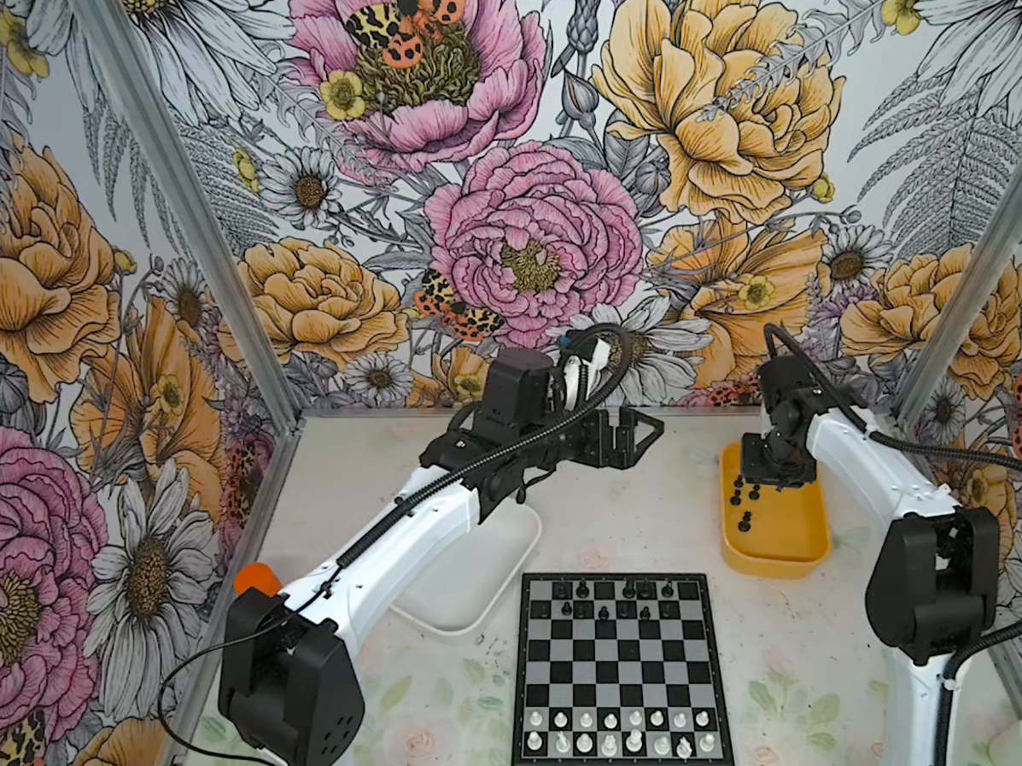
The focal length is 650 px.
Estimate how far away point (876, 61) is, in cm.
83.7
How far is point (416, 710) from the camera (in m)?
0.879
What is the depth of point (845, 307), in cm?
112.0
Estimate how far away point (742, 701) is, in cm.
88.8
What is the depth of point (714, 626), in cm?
94.7
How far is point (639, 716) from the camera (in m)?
0.845
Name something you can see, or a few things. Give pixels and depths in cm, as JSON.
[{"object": "black and silver chessboard", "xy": [616, 672], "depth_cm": 89.4}]
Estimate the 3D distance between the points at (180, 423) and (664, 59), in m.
0.838
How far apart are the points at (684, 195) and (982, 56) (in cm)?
40.3
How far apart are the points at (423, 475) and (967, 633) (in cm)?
50.9
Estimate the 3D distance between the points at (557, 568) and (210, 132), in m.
0.791
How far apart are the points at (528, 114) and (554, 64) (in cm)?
7.2
